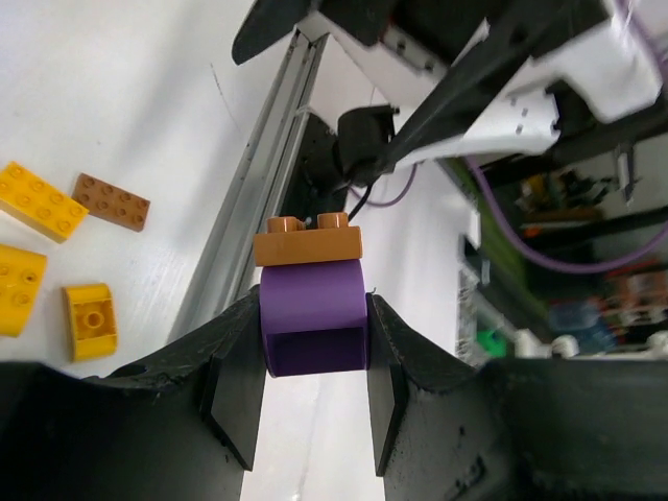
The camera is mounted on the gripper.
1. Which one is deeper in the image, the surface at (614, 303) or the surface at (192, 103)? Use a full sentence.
Between the surface at (192, 103) and the surface at (614, 303), the greater distance from the camera belongs to the surface at (614, 303).
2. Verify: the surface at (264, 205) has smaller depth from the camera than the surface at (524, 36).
Nope
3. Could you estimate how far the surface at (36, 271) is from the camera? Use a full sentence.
In this image, the depth of the surface at (36, 271) is roughly 29 centimetres.
